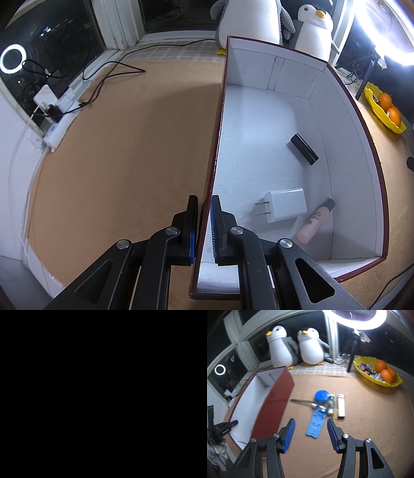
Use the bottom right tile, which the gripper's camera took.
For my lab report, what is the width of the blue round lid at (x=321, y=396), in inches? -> The blue round lid at (x=321, y=396) is approximately 2.0 inches in width.
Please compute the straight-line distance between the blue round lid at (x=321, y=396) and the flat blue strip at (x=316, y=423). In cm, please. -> The straight-line distance between the blue round lid at (x=321, y=396) and the flat blue strip at (x=316, y=423) is 9.5 centimetres.
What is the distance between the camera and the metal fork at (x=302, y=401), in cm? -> Along the camera's viewing axis, the metal fork at (x=302, y=401) is 28.0 centimetres out.
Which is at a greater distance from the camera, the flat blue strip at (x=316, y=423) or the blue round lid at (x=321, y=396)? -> Of the flat blue strip at (x=316, y=423) and the blue round lid at (x=321, y=396), the one farther from the camera is the blue round lid.
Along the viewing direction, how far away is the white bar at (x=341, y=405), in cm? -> The distance between the lens and the white bar at (x=341, y=405) is 24.0 centimetres.
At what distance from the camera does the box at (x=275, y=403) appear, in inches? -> The box at (x=275, y=403) sits 8.9 inches from the camera.
